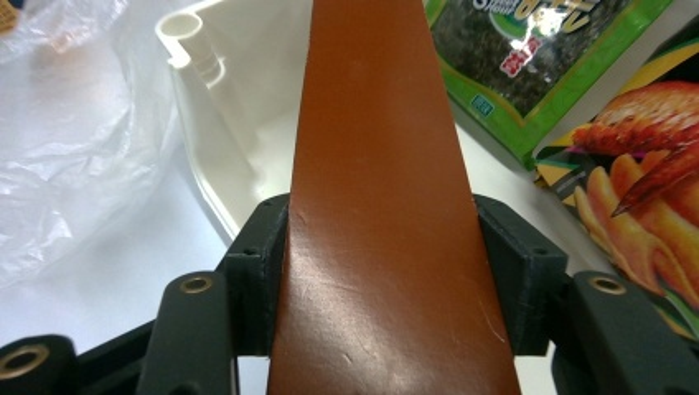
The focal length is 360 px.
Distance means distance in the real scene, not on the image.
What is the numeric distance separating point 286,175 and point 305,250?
0.121 m

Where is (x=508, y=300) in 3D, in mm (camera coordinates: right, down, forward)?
(34, 22, 75)

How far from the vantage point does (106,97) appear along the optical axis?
0.444ft

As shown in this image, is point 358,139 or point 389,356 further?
point 358,139

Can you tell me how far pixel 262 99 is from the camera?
0.198 metres

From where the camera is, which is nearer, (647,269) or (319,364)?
(319,364)

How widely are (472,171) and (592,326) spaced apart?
151 millimetres

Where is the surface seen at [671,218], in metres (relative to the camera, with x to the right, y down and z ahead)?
(0.110, 0.007, 0.121)

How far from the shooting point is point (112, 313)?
16.2 centimetres

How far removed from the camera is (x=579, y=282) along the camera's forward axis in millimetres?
66

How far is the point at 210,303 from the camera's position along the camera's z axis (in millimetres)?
61

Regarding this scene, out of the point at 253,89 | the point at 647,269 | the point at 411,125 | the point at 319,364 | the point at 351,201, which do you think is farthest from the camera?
the point at 253,89

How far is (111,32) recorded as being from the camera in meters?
0.127

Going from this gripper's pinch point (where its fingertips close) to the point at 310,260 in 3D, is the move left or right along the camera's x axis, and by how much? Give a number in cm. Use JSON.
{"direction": "left", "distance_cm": 1.7}

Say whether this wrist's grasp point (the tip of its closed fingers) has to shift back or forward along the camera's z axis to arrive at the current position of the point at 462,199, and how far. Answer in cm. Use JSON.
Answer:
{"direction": "back", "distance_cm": 2.0}

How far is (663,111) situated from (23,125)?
23.0 cm

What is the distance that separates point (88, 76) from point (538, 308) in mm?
160

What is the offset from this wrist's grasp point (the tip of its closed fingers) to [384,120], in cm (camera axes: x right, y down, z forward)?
(0.3, -3.1, 0.0)

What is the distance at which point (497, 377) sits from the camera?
69 mm

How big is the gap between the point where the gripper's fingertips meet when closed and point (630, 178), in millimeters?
99

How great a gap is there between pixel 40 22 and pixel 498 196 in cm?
20.7

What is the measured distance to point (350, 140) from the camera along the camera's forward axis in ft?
0.339

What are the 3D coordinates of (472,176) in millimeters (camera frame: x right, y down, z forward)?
(69, -11, 199)

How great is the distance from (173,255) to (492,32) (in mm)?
200

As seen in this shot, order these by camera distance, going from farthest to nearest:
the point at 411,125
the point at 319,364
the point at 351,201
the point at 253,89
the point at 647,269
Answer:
the point at 253,89 > the point at 647,269 > the point at 411,125 > the point at 351,201 > the point at 319,364

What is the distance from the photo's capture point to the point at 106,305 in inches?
6.44

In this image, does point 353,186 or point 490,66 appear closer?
point 353,186
